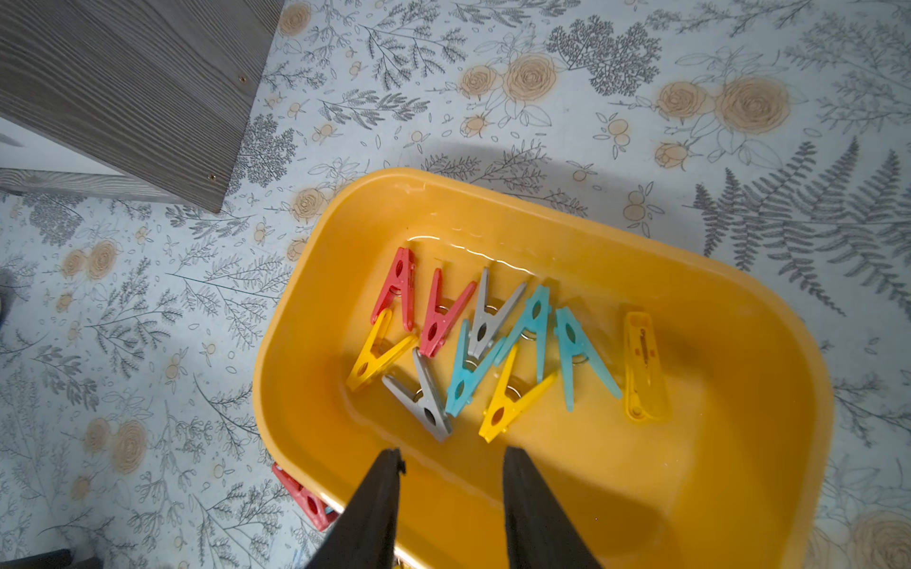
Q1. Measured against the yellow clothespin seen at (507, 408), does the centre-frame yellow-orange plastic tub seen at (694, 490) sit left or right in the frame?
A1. Right

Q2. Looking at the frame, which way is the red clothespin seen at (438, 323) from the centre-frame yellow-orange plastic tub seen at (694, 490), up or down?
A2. Up

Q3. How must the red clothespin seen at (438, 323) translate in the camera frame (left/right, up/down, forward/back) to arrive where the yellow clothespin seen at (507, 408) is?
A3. Right by 43 mm / down by 45 mm / back by 22 mm

